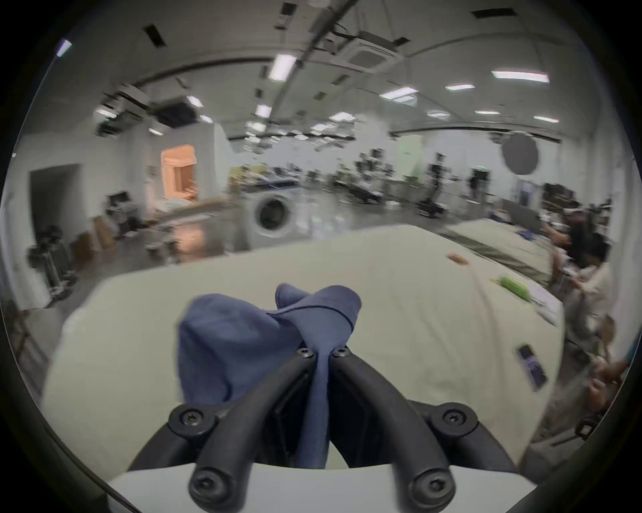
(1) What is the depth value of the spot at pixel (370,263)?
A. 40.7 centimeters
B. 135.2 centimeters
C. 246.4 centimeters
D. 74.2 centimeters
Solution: D
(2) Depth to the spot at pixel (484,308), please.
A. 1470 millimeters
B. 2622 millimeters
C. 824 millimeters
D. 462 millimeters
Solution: D
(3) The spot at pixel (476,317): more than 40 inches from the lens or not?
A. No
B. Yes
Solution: A
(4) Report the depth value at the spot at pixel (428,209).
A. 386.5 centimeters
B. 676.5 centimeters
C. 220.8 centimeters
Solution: A
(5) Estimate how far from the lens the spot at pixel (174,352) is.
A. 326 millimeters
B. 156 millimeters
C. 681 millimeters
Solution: A
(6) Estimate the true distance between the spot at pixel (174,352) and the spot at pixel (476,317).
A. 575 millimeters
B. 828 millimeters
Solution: B
